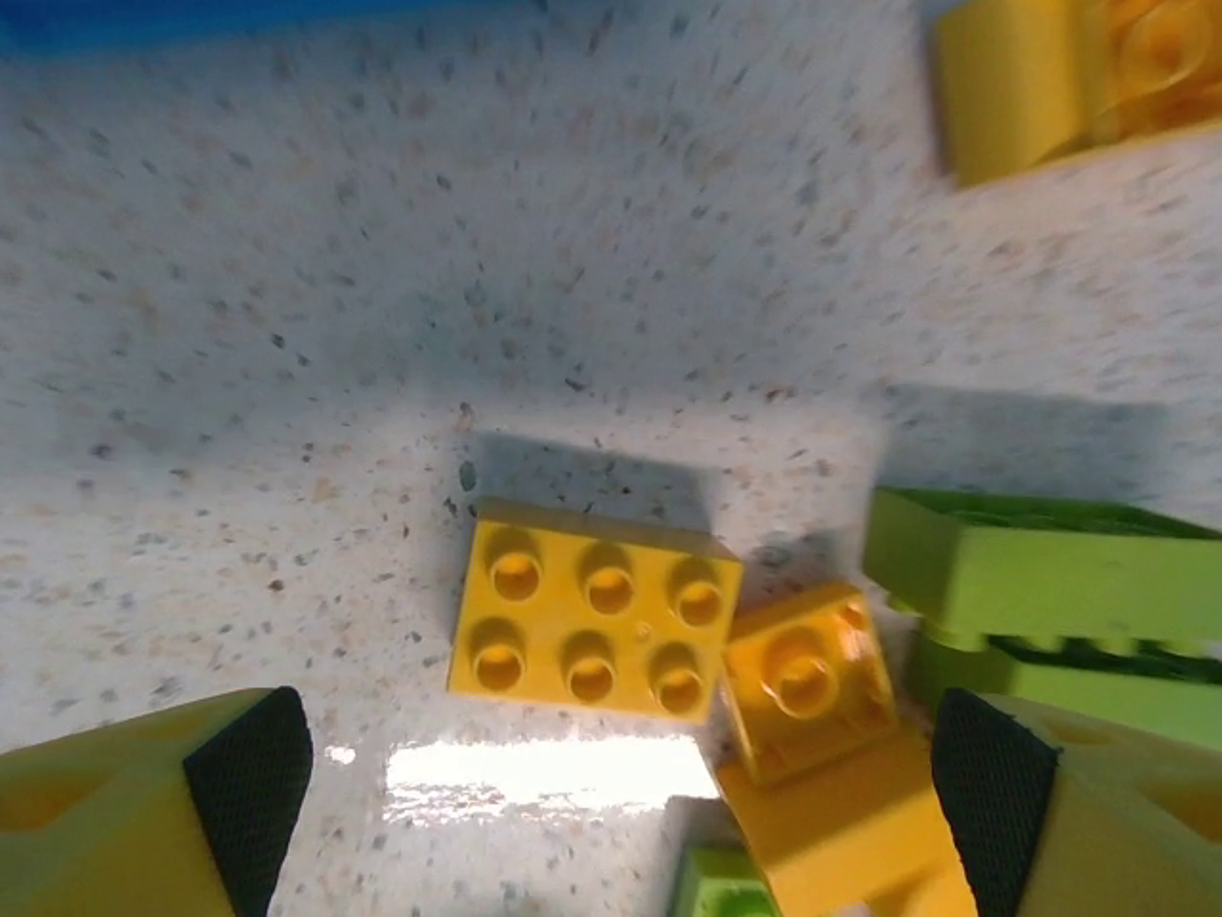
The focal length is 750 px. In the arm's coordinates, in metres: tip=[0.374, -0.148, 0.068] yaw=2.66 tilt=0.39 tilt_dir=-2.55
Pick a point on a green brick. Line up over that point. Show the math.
Green brick: pixel (1041, 572)
Where the gripper would land: (581, 629)
Error right in the picture ≈ 0.080 m
Error up in the picture ≈ 0.009 m
Picture right, in the arm's axes = (cos(yaw), sin(yaw)) = (cos(2.66), sin(2.66)) = (-0.886, 0.463)
Picture up, in the arm's axes = (-sin(yaw), cos(yaw)) = (-0.463, -0.886)
Move = error right × picture right + error up × picture up = 0.080 × (-0.886, 0.463) + 0.009 × (-0.463, -0.886) = (-0.075, 0.029) m
New position = tip + move = (0.374, -0.148) + (-0.075, 0.029) = (0.299, -0.119) m
Length of the move = √((-0.075)² + 0.029²) = 0.080 m
Lined up before moving (within 0.02 m)? 0.080 ≥ 0.02, so no
